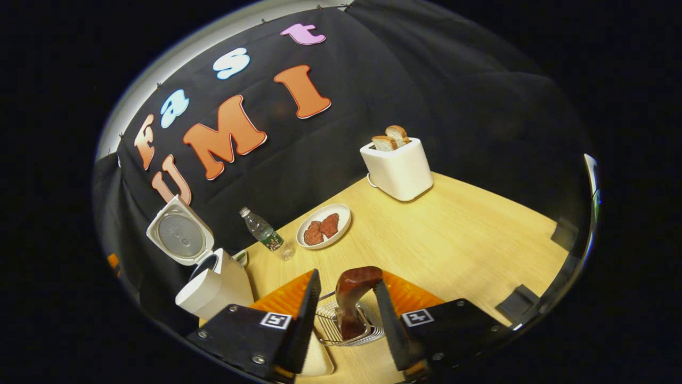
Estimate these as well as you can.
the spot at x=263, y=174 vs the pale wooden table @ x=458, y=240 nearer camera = The pale wooden table @ x=458, y=240
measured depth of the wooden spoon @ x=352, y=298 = 0.12m
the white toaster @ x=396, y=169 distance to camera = 0.40m
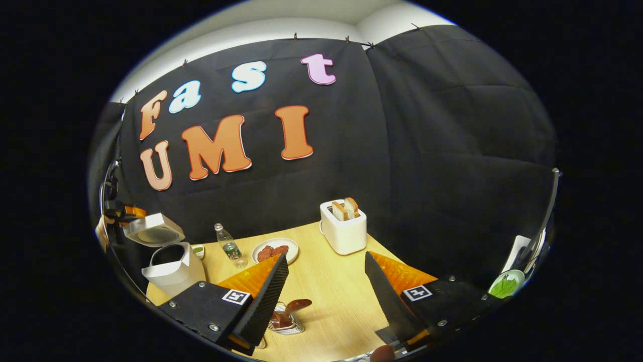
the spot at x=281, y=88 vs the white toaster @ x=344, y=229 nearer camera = The white toaster @ x=344, y=229
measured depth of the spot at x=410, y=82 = 0.62m
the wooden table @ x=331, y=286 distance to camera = 0.40m
